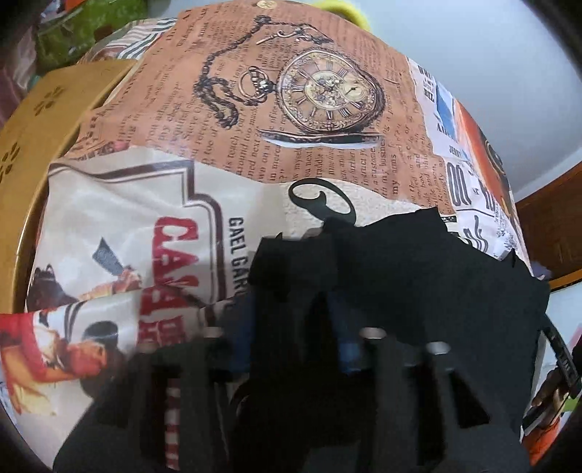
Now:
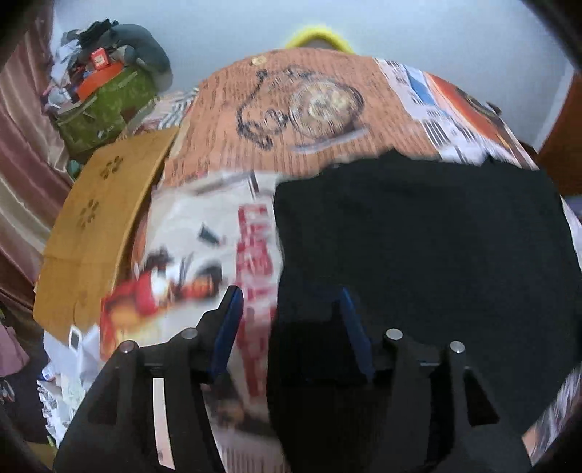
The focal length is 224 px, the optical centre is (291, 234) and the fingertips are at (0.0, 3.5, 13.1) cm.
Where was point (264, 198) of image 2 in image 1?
[199, 208]
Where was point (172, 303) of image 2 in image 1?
[60, 372]
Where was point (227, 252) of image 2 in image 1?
[128, 302]
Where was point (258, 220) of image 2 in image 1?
[181, 248]
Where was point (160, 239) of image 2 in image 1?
[47, 249]
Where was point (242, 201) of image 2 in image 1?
[164, 208]
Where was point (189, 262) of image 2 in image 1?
[76, 312]
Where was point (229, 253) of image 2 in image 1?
[131, 304]
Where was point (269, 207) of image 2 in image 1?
[202, 226]
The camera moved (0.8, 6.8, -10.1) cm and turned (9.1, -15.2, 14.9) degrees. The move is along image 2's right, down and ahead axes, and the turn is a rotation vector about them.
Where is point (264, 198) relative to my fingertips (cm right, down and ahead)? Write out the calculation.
Match in image 1: (199, 208)
Lens distortion: small
Without the rotation = (199, 208) rotated by (-9.1, 15.2, -14.9) degrees = (264, 260)
Parallax in y = 260 - 198 = 62 px
Pixels from centre = 260 - 234 = 26 px
Depth = (focal length * move down - pixels from centre * move ahead) / parallax = (224 * 6.8 - 26 * (-10.1)) / 62 = (1523.2 - (-262.6)) / 62 = 1785.8 / 62 = 28.8 cm
Right of the camera: about -3.5 cm
Down from the camera: about -4.8 cm
From the fingertips = (right, down, depth) - fingertips = (-3.5, -4.8, 28.8) - (0.0, 3.5, 13.1) = (-3.5, -8.3, 15.7) cm
Between the fingers? no
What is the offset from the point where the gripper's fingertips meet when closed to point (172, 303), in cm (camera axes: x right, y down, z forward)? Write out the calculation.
Match in image 1: (60, 372)
Lens distortion: too large to triangulate
Depth: about 17.6 cm
Right of the camera: about -10.9 cm
Down from the camera: about 6.3 cm
From the fingertips = (right, down, depth) - fingertips = (-10.9, 6.3, 17.6) - (0.0, 3.5, 13.1) = (-10.9, 2.8, 4.5) cm
Between the fingers? no
